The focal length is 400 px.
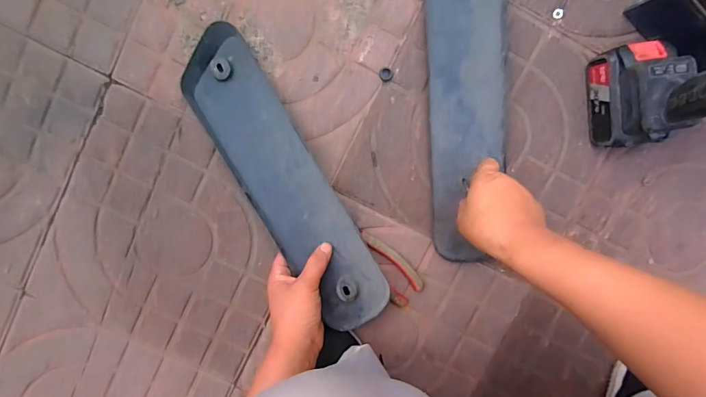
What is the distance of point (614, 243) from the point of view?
52.6 centimetres

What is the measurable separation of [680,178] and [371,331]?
0.446 metres

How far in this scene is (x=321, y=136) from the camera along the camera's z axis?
49.0 centimetres

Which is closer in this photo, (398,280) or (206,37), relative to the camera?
(206,37)

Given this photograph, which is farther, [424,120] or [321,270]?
[424,120]

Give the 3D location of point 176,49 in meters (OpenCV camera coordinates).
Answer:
(-0.212, -0.179, 0.475)

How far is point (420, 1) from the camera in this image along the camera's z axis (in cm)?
47.5

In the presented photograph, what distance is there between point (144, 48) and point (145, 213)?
199mm

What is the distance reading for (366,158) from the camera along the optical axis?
1.633 ft

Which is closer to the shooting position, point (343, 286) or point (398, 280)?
point (343, 286)

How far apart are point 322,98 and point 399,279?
0.827 feet

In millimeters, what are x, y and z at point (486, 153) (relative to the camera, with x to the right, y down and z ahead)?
(165, -55, 490)

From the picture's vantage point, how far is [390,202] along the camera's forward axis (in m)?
0.506

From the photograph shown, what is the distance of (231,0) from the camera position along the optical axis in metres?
0.468

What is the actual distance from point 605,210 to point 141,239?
59.6 cm

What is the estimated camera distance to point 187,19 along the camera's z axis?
47.2cm

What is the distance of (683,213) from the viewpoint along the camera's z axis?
1.717 feet

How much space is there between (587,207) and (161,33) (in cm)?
57.5

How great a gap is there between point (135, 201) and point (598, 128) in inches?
22.70

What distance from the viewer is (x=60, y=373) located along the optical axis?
519 mm

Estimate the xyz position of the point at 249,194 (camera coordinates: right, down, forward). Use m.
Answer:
(-0.123, -0.005, 0.471)
